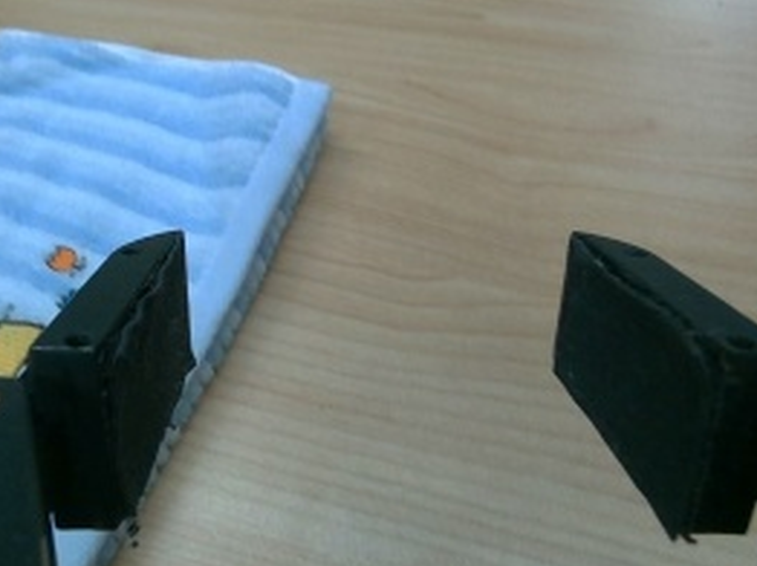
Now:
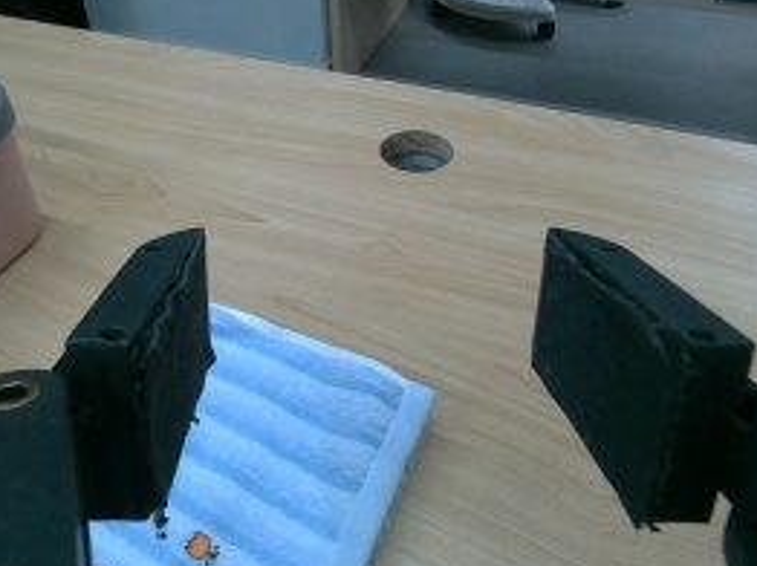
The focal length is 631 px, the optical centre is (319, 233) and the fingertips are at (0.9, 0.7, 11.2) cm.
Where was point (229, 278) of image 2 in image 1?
[104, 33]
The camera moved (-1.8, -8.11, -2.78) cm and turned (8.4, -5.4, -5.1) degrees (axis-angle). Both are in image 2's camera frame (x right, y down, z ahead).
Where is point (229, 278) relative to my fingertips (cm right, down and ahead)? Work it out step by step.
Same point in image 1: (104, 33)
Lens distortion: small
Corrected for the turn = (104, 33) rotated by (-8.4, 5.4, 5.1) degrees = (188, 120)
Parallax in y = 120 - 278 = -158 px
Pixels from centre = 120 - 233 = -113 px
Depth = (focal length · move down - pixels from centre · move ahead) / parallax = (631 · (-8.11) - (-113) · (-2.78)) / (-158) = (-5117.41 - 314.14) / (-158) = -5431.55 / (-158) = 34.4 cm
Right of the camera = (x - centre x) · depth / focal length = (229 - 319) · 34.4 / 631 = -4.9 cm
Down from the camera = (y - centre y) · depth / focal length = (278 - 233) · 34.4 / 631 = 2.5 cm
Offset = (right, down, depth) - fingertips = (-4.9, 2.5, 34.4) - (0.9, 0.7, 11.2) = (-5.8, 1.8, 23.2) cm
Between the fingers? no
